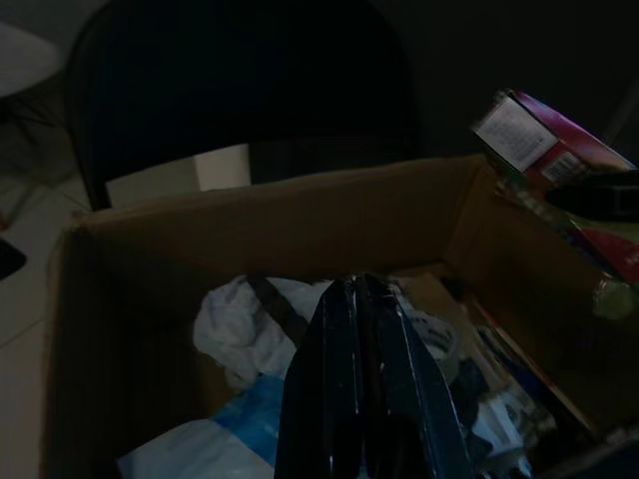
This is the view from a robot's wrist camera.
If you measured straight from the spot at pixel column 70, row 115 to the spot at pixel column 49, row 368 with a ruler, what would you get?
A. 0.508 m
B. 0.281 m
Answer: B
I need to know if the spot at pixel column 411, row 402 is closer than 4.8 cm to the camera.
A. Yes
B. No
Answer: B
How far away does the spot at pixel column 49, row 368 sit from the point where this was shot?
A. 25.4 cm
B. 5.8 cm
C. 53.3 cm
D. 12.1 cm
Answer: A
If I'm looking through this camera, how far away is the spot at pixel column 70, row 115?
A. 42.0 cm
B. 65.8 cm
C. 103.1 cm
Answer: A
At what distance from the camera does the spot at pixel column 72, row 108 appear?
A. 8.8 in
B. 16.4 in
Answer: B
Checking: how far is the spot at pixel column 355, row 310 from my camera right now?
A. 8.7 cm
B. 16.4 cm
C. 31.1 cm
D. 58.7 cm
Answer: A
